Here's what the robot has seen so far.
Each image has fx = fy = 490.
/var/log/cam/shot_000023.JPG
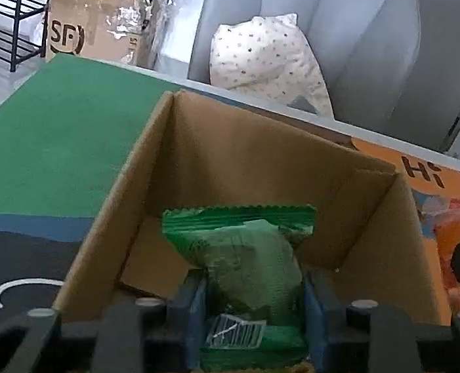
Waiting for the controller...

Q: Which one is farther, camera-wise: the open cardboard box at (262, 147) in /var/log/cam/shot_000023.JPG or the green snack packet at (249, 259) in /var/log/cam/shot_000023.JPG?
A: open cardboard box
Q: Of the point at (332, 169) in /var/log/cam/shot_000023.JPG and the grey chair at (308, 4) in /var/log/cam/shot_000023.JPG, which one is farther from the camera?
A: grey chair at (308, 4) in /var/log/cam/shot_000023.JPG
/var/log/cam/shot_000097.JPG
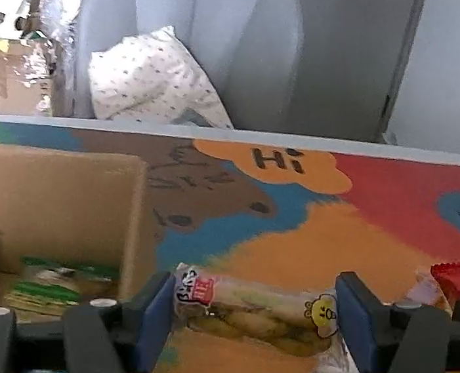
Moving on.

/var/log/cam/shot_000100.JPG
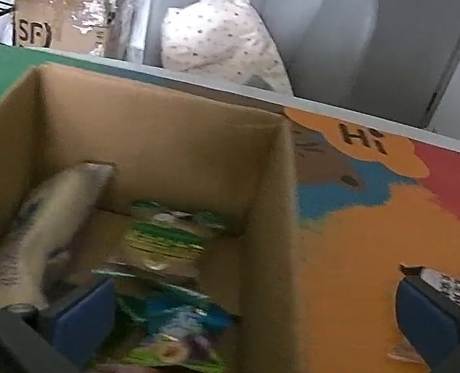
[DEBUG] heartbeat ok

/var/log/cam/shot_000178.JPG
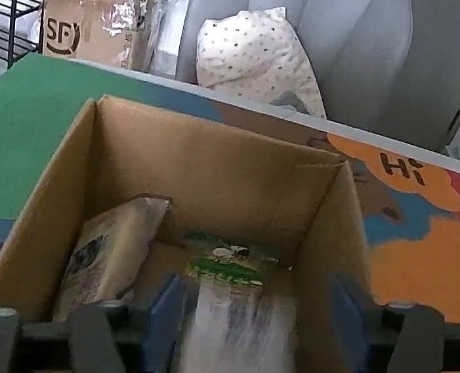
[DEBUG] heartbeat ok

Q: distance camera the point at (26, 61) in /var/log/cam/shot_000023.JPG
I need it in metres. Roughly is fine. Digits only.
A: 1.90
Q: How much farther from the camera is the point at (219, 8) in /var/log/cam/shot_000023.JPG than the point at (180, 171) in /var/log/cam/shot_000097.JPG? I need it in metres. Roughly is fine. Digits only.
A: 0.48
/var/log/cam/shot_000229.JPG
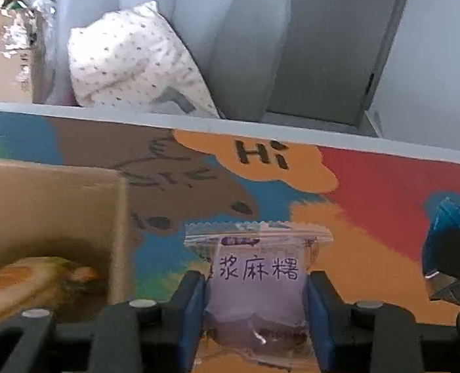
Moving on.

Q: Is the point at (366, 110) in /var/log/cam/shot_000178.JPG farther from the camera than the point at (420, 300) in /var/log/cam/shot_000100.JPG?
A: Yes
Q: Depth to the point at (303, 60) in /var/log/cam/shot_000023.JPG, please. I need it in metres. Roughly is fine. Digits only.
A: 0.99
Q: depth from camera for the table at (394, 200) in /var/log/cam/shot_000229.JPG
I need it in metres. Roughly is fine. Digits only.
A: 0.47
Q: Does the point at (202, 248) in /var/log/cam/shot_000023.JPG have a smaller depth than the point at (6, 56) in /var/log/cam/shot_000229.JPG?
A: Yes
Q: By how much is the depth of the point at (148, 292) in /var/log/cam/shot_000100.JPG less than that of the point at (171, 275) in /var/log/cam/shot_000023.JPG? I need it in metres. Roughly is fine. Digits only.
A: 0.05
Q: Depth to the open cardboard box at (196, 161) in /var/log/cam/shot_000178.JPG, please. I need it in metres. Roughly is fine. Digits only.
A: 0.29
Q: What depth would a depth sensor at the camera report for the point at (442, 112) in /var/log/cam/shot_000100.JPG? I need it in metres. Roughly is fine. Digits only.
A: 1.96
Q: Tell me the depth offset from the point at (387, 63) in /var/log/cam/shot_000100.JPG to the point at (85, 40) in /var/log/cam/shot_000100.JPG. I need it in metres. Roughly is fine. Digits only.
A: -0.27
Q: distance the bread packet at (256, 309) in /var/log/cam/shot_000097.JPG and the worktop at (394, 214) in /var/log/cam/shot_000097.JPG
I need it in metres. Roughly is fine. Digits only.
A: 0.35
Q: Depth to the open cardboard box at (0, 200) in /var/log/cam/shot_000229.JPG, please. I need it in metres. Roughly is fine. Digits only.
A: 0.25
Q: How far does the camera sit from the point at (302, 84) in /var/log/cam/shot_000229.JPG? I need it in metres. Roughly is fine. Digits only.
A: 2.07
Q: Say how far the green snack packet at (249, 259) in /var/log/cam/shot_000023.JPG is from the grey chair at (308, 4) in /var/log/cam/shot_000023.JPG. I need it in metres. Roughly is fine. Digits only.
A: 0.99
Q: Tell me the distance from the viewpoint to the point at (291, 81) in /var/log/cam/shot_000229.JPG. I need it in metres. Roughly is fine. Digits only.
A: 2.05
